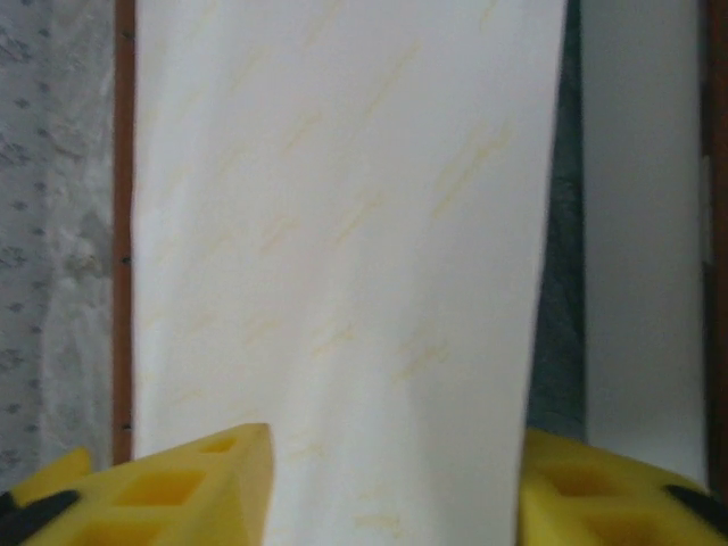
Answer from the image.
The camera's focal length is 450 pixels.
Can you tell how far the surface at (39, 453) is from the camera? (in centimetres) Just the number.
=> 47.2
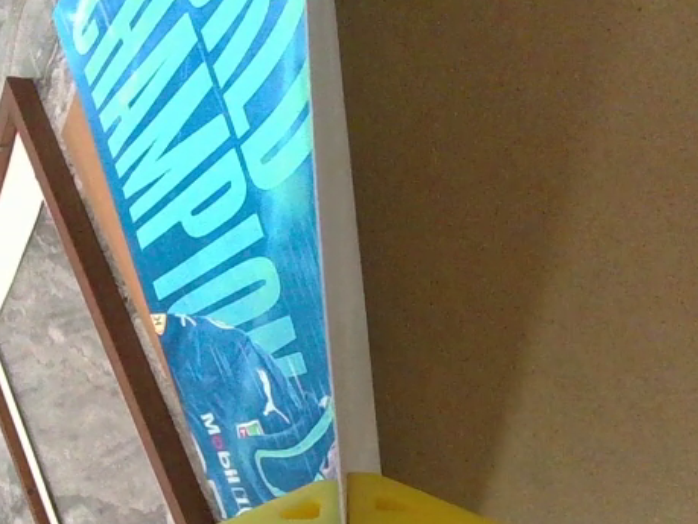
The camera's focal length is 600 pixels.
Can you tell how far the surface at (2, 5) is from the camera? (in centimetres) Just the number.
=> 40.0
